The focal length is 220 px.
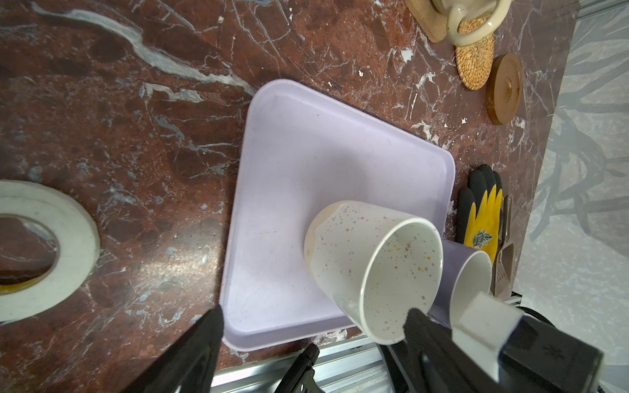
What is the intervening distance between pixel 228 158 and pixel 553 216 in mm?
820

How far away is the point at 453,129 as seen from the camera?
0.338 metres

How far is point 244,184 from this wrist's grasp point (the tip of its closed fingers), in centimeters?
12.1

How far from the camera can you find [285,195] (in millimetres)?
206

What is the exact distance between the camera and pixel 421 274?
19.6 cm

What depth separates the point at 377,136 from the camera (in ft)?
0.837

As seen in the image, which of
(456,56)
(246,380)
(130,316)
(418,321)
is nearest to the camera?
(418,321)

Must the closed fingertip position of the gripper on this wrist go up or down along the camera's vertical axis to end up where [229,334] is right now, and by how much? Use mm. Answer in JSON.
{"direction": "down", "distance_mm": 62}

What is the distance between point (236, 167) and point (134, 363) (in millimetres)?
157

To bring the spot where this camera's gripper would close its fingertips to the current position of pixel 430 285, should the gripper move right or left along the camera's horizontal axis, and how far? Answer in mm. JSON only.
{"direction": "right", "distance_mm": 102}

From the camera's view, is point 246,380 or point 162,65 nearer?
point 162,65

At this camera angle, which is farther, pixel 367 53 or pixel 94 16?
pixel 367 53

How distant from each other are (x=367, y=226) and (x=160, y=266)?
0.158 m

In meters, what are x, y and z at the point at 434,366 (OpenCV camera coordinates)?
(0.040, 0.053, 0.073)

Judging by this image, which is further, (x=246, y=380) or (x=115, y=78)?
(x=246, y=380)

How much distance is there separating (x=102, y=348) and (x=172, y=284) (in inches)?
2.17

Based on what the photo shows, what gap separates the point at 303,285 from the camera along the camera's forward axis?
230mm

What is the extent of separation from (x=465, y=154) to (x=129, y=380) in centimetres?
47.8

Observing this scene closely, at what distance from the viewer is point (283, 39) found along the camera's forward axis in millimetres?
188

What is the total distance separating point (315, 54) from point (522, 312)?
254mm

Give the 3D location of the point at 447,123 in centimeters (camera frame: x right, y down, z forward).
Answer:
(19.8, -10.0, 32.7)

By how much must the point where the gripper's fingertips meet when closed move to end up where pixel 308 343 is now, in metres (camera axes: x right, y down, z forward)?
(-0.004, 0.105, 0.156)

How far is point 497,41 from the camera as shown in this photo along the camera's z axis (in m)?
0.369

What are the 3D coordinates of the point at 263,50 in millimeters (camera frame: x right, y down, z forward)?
(-41, -111, 181)

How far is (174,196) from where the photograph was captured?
0.537 feet

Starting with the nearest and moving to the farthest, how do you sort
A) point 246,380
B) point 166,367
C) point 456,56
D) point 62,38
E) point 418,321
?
point 166,367 < point 418,321 < point 62,38 < point 246,380 < point 456,56

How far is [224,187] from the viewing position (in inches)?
7.09
